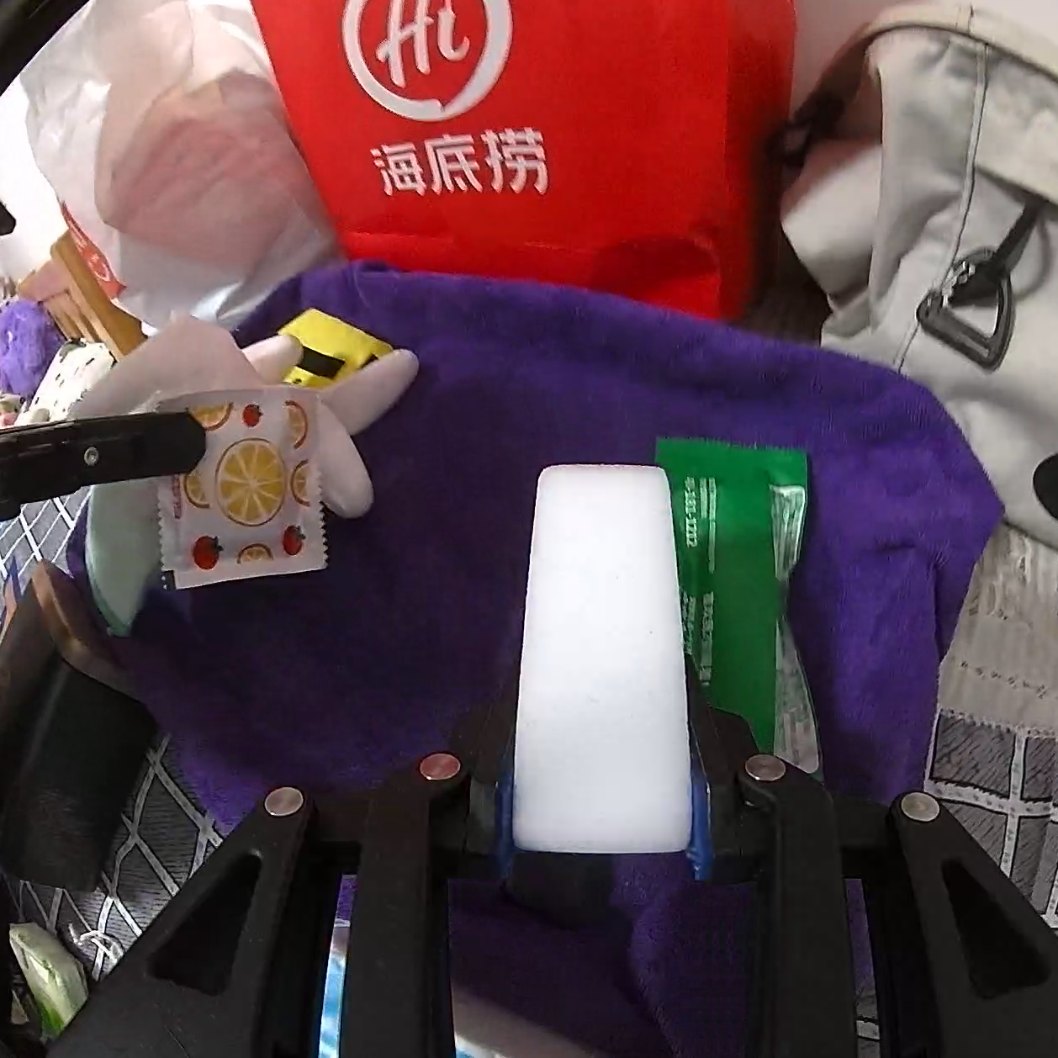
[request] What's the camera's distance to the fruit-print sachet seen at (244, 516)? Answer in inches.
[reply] 5.4 inches
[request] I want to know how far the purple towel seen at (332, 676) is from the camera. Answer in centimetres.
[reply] 15.0 centimetres
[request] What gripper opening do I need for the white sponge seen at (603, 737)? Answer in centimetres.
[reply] 3.0 centimetres
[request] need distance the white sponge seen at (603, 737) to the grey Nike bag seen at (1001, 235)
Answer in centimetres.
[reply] 18.2 centimetres
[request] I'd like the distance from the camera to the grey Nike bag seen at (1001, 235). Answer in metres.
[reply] 0.106 metres
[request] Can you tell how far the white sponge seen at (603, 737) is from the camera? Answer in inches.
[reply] 3.2 inches
